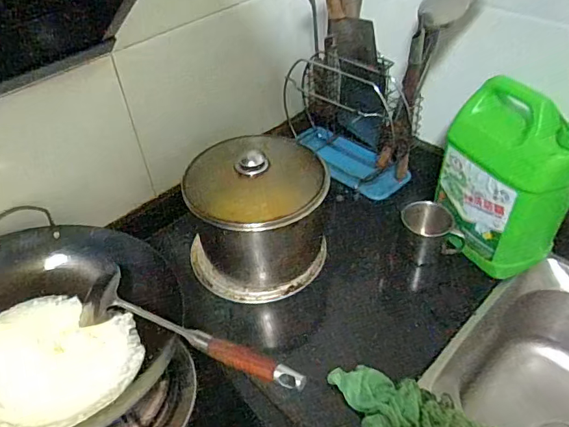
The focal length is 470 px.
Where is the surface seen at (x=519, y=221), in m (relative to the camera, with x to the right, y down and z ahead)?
(0.350, 0.012, 0.711)

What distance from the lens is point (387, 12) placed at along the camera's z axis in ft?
2.561

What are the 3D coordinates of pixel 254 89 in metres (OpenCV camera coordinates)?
(-0.061, -0.255, 0.953)

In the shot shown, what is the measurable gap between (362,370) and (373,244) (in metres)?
0.297

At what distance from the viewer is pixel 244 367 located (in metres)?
0.505

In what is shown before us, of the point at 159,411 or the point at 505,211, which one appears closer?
the point at 159,411

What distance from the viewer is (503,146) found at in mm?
681

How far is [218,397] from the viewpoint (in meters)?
0.635

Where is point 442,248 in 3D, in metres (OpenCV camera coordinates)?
(0.267, 0.060, 0.801)

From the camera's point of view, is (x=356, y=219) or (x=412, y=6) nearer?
(x=412, y=6)

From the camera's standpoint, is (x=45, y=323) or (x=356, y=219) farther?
(x=356, y=219)

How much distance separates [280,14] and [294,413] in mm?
699

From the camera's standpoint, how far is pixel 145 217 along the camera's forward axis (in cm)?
76.6

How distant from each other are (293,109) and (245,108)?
106mm

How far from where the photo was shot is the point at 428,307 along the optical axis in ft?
2.763

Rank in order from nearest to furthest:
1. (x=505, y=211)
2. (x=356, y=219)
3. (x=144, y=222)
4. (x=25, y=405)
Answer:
(x=25, y=405)
(x=505, y=211)
(x=144, y=222)
(x=356, y=219)

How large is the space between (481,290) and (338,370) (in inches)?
11.47

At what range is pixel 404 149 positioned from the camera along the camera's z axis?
89.6 centimetres

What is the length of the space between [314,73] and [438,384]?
62.1cm

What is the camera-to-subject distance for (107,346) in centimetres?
63.7

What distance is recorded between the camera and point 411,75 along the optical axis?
80.1 centimetres

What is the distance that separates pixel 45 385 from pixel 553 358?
2.737 ft

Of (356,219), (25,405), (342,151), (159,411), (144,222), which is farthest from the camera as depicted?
(342,151)
